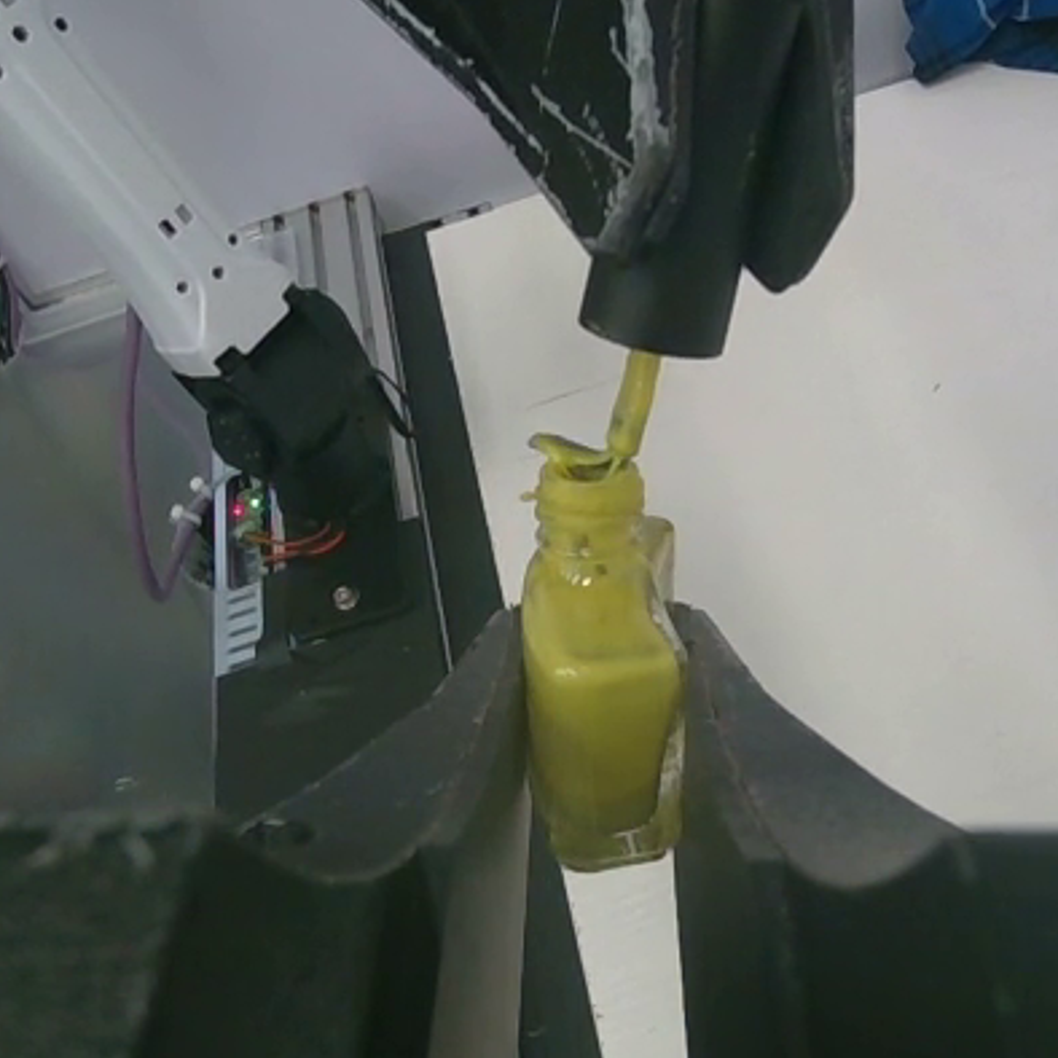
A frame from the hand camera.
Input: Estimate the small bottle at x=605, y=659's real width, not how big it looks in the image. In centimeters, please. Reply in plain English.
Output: I'd say 1.7 cm.
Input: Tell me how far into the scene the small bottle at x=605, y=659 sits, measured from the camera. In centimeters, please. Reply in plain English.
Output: 11.0 cm.
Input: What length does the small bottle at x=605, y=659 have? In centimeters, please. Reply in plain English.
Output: 4.7 cm, roughly.
